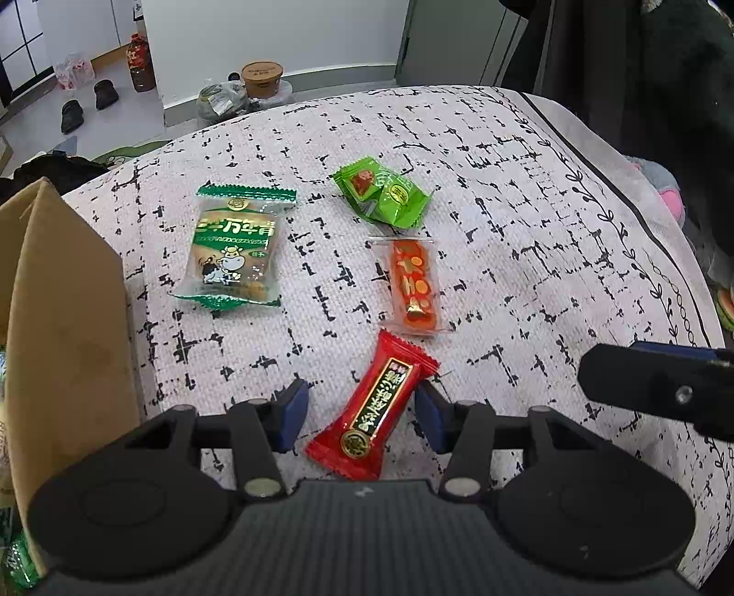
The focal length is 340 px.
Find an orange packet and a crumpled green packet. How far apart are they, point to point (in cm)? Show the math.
Orange packet: at (413, 286), depth ≈ 16.7 cm
Crumpled green packet: at (383, 193), depth ≈ 19.0 cm
Offset across the image ≈ 5.7 cm
Depth offset = 19.0 - 16.7 = 2.3 cm
Distance = √(offset across the image² + depth offset²) = √(5.7² + 2.3²) = 6.1 cm
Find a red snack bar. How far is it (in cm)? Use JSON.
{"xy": [374, 412], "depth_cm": 13.9}
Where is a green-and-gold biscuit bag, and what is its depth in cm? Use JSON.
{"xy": [234, 252], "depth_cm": 17.3}
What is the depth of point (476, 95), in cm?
29.4
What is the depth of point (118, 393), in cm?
11.6
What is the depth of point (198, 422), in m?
0.086
